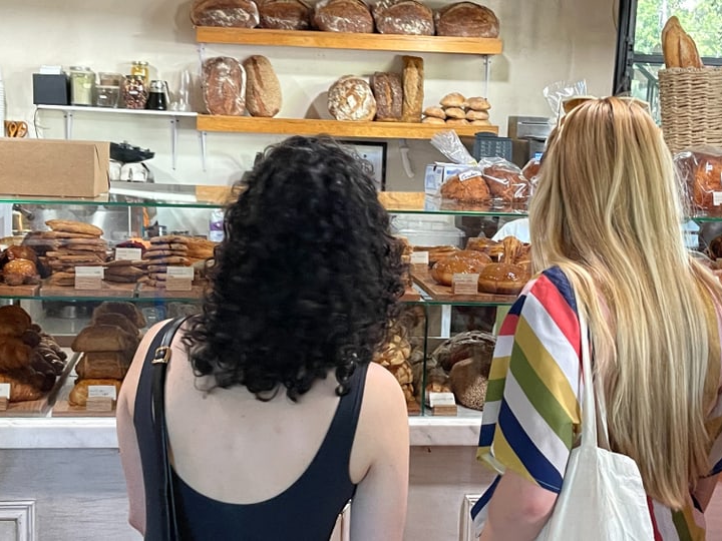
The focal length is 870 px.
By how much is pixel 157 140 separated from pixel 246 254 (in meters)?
3.57

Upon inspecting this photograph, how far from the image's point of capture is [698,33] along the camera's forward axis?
4051 millimetres

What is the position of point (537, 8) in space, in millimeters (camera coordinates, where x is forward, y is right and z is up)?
(4561, 938, 1389)

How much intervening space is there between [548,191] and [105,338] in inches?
44.7

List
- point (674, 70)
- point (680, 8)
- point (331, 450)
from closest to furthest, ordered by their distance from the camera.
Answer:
point (331, 450) → point (674, 70) → point (680, 8)

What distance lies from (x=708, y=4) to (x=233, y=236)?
12.1ft

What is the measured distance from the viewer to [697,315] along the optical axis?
1.16 meters

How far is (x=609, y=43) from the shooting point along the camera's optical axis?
15.1 feet

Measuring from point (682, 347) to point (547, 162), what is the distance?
1.03 feet

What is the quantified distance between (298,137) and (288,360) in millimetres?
288

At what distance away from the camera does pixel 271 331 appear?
107 cm

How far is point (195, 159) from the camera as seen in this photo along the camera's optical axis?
4503mm

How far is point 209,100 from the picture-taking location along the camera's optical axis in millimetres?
4236

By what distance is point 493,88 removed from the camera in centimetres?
461

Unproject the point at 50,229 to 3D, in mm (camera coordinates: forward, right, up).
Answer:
(1928, -677, 89)

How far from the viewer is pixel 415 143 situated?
4.55 m

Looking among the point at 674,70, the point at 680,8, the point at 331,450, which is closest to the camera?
the point at 331,450

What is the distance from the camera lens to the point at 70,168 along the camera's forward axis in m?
1.89

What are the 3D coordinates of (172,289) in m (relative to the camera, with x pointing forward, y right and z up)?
(1.89, -0.41, -0.04)

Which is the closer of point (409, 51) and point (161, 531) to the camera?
point (161, 531)

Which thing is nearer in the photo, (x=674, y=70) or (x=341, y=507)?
(x=341, y=507)

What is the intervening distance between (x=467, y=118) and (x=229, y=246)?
3383 mm

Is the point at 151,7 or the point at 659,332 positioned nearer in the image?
the point at 659,332
